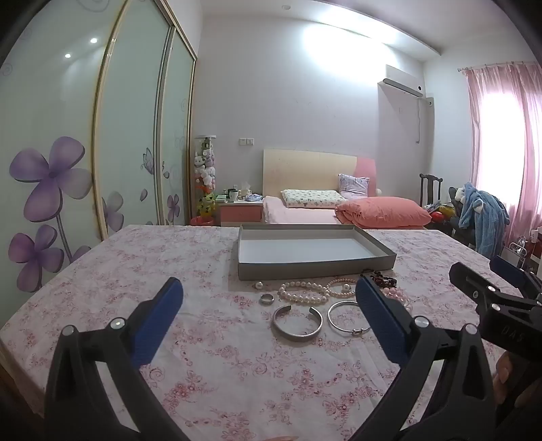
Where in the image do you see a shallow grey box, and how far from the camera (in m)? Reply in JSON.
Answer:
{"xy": [315, 267], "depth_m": 0.359}

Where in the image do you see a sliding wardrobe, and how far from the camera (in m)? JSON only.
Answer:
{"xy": [102, 153], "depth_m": 0.766}

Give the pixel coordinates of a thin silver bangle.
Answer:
(342, 324)

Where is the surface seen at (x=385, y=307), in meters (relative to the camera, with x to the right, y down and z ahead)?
(0.051, 0.038, 0.076)

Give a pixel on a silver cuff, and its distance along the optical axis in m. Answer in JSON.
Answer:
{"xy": [297, 331], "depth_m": 0.240}

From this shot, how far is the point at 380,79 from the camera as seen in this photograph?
2.164 m

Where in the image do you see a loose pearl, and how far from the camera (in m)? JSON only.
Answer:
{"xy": [259, 285], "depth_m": 0.332}

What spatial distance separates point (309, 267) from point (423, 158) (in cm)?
341.2

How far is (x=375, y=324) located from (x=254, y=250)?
397mm

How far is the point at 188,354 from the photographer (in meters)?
0.190

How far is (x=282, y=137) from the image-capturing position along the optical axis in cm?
233.3

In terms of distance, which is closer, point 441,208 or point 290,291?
point 290,291

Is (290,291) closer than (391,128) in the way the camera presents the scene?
Yes

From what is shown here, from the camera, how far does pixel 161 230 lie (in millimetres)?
559

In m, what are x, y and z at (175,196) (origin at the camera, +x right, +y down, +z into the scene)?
(-0.946, -0.245, 1.932)

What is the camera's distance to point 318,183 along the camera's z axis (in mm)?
2446

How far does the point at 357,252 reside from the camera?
47.0cm

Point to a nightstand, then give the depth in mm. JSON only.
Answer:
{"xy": [241, 210], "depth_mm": 2173}

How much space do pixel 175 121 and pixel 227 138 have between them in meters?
0.699

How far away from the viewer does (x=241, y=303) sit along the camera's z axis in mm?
294

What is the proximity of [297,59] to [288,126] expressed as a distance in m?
0.959

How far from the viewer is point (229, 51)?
1.934m

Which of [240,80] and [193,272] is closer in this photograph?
[193,272]
